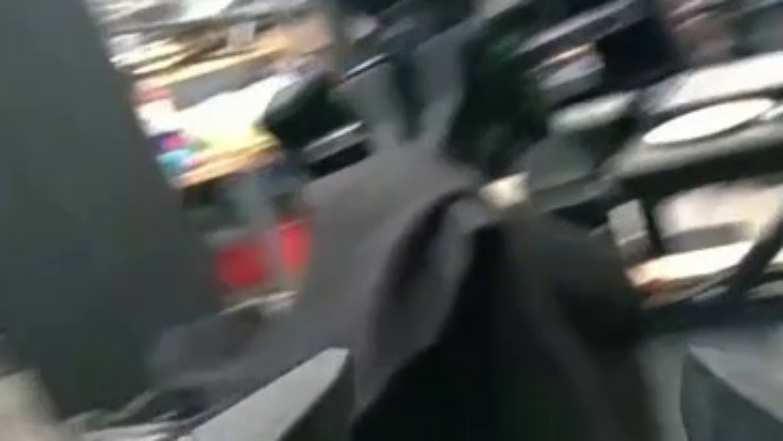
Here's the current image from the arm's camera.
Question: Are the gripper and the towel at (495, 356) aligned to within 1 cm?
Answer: No

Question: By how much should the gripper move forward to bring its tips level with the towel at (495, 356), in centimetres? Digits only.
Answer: 5

